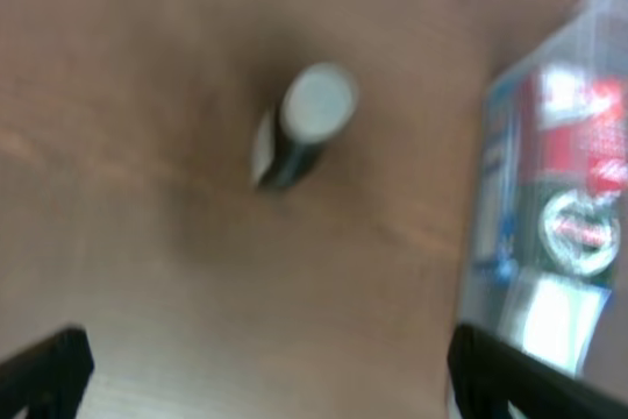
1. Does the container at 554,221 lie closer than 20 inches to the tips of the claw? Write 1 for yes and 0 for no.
1
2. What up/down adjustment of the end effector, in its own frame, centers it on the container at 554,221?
down by 1.9 inches
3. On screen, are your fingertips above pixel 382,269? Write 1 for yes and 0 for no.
0
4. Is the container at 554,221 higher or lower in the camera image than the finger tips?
higher
